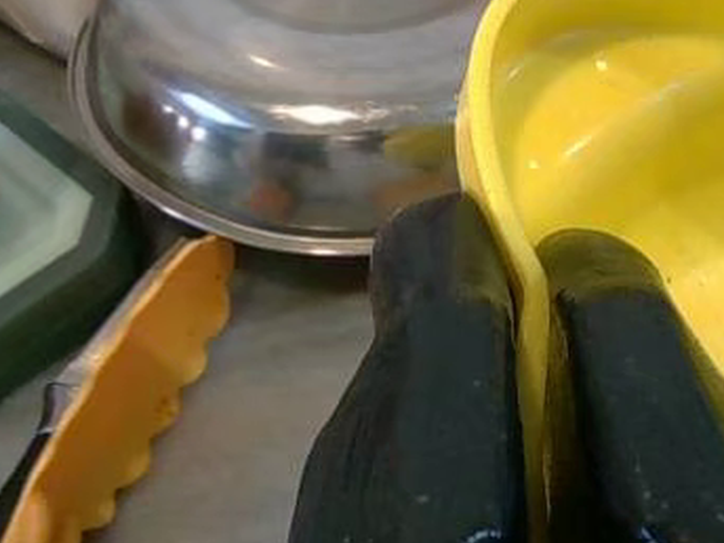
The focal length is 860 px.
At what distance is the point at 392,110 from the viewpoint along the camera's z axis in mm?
213

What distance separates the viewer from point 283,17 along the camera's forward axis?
231 millimetres

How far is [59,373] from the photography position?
0.769 ft

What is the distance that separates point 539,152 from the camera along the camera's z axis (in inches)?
4.98

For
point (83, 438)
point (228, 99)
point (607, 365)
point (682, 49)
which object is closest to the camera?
point (607, 365)

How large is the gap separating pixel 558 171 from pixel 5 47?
0.257m

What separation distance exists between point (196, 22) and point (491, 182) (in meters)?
0.164

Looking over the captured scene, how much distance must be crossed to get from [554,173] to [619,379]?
6.8cm

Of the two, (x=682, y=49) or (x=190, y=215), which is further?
(x=190, y=215)

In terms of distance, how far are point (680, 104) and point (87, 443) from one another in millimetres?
143

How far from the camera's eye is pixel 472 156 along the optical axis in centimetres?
9.5

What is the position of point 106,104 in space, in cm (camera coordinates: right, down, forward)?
(-7.1, -4.7, 24.4)

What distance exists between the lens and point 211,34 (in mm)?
230

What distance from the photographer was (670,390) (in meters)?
0.064

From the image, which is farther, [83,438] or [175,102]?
[175,102]

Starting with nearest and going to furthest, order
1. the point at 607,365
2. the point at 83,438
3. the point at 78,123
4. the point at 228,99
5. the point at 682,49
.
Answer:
the point at 607,365
the point at 682,49
the point at 83,438
the point at 228,99
the point at 78,123

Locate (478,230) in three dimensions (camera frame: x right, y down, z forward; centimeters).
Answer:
(1.2, -0.4, 8.8)

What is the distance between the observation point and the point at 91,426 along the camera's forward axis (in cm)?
19.6

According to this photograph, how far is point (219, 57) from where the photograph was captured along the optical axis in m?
0.225

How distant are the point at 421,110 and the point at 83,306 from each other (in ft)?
0.338

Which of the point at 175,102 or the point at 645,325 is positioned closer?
the point at 645,325

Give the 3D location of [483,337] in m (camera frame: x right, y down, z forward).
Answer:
(0.010, 0.005, 0.069)

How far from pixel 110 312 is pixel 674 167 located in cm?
16.3
